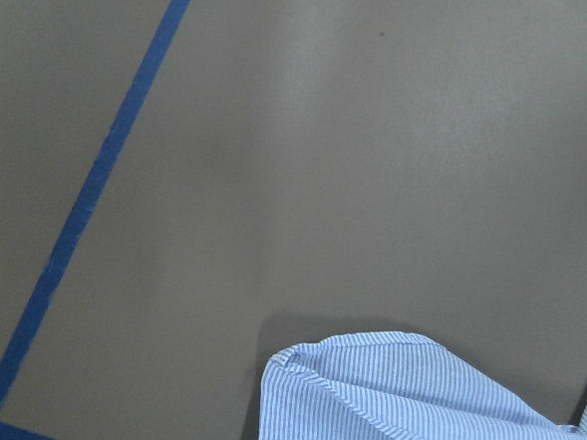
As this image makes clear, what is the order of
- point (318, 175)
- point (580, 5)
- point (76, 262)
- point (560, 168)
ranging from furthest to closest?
point (580, 5), point (560, 168), point (318, 175), point (76, 262)

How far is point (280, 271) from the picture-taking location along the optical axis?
258mm

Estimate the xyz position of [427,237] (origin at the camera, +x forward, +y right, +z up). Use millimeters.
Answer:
(280, 80, -11)

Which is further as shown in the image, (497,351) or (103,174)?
(497,351)

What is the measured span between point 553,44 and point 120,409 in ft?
1.17

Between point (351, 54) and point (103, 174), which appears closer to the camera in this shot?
point (103, 174)

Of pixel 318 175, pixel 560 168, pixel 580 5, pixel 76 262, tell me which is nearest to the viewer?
pixel 76 262

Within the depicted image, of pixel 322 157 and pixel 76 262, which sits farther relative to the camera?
pixel 322 157

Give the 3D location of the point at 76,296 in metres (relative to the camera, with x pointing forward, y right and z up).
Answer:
(0.235, -0.111, -0.039)

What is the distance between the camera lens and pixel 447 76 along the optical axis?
0.991 feet

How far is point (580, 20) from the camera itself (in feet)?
1.09

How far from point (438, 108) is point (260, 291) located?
0.16 m

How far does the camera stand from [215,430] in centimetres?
23.7

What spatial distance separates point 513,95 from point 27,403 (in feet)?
1.10

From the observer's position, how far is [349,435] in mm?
246

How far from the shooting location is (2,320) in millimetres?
226

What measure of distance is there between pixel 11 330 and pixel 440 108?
275 millimetres

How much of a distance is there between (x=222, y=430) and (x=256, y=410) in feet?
0.07

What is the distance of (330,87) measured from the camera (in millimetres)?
284

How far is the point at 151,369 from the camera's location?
0.775ft

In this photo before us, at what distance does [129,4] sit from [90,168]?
100 mm

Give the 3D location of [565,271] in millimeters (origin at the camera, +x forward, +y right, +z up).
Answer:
(295, 172, -33)

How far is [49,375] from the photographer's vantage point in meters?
0.23
